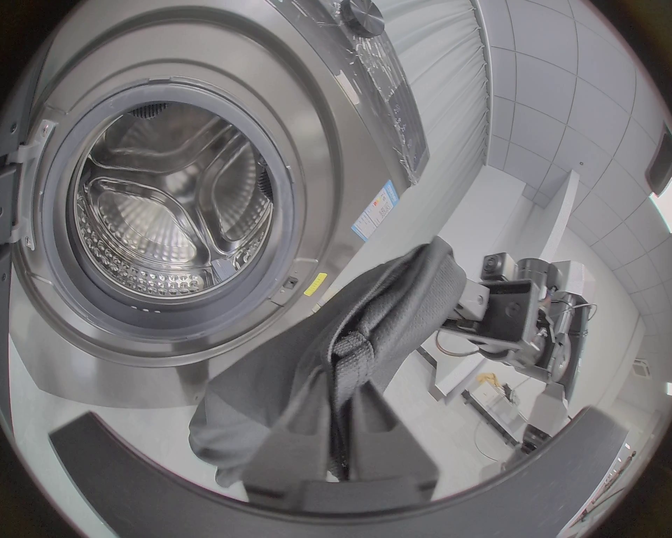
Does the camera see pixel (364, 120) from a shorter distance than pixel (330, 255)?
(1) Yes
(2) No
(1) Yes
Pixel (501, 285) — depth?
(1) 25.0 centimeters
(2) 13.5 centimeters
(2) 13.5 centimeters
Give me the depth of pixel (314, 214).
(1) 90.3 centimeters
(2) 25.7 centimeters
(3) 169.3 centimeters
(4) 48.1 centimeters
(2) 25.7 centimeters
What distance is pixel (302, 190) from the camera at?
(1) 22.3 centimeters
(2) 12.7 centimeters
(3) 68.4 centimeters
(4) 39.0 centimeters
(1) 22.3 centimeters
